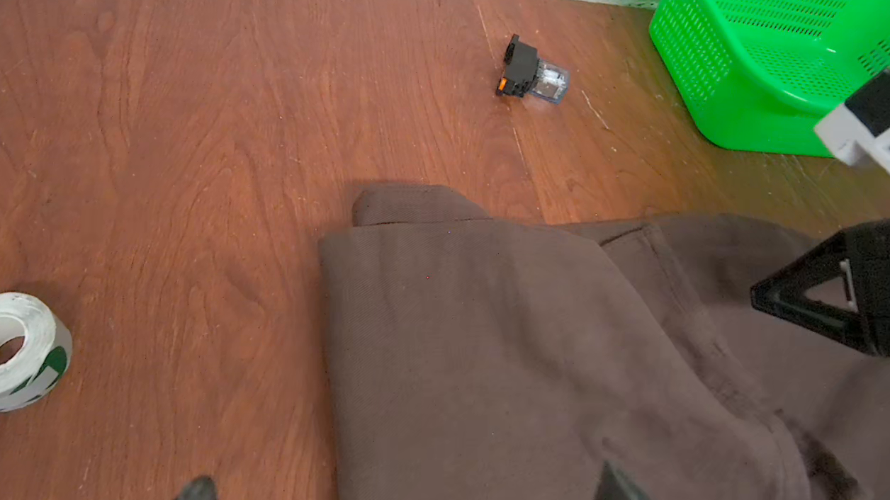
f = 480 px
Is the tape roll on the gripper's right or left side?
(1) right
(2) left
2
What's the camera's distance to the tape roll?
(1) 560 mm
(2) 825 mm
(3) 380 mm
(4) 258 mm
4
